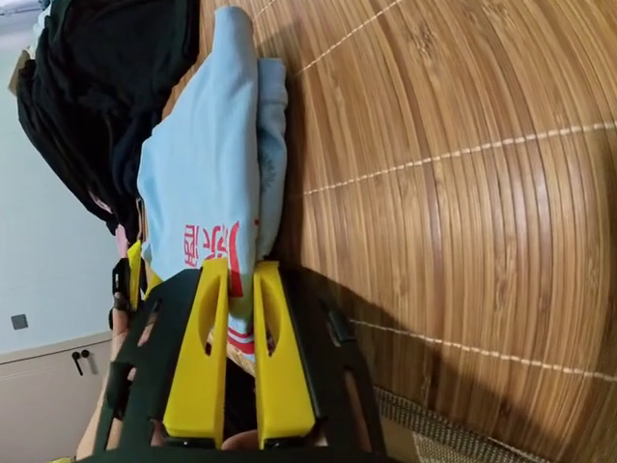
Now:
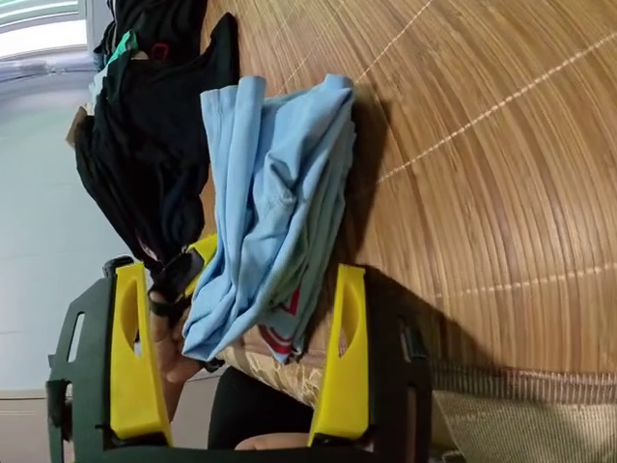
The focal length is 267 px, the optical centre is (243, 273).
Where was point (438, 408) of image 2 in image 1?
[414, 447]
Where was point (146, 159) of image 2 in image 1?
[92, 105]
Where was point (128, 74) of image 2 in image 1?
[72, 11]
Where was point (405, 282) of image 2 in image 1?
[397, 312]
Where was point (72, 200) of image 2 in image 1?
[22, 153]
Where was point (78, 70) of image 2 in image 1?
[29, 9]
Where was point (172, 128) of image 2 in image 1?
[121, 68]
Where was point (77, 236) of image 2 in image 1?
[30, 187]
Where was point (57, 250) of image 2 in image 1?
[10, 205]
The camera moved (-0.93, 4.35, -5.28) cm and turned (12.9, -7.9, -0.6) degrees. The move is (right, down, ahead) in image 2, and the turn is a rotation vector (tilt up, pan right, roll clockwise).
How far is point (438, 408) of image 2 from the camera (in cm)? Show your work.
In image 1: (414, 447)
Lens distortion: too large to triangulate
Estimated depth ≈ 13.4 cm
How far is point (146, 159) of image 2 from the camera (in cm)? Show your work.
In image 1: (92, 105)
Lens distortion: too large to triangulate
Estimated depth ≈ 71.1 cm
